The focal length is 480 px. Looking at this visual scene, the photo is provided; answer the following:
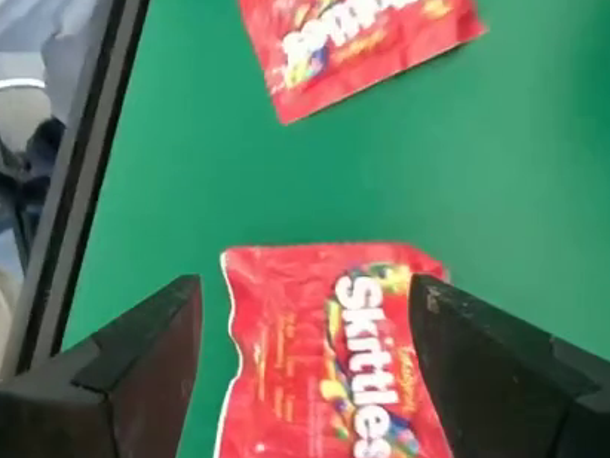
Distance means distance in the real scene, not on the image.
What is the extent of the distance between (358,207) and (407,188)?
1.8cm

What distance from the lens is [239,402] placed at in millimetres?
162

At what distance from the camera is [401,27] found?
0.178 metres

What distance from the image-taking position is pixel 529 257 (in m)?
0.167

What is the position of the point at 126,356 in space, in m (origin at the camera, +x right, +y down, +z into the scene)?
(-0.025, 0.018, 0.065)

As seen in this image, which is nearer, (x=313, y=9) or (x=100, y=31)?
(x=313, y=9)

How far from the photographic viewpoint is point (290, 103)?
182mm

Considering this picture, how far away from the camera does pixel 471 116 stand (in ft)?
0.581

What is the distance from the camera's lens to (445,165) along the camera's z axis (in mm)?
175

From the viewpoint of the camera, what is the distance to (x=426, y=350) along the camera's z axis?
102 mm

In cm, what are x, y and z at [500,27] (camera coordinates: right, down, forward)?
(7.2, -7.4, 18.2)

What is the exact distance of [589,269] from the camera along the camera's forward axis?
164mm

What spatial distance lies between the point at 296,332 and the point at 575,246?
0.096m

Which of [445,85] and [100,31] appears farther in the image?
[100,31]

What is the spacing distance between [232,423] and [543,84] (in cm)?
15.9

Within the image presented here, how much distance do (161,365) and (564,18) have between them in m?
0.185

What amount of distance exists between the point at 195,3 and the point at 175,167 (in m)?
0.072

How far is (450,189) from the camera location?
6.83 inches

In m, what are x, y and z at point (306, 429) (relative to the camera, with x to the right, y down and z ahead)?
(0.000, 0.064, 0.157)

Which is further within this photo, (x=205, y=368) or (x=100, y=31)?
(x=100, y=31)

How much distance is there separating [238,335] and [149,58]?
4.75 inches
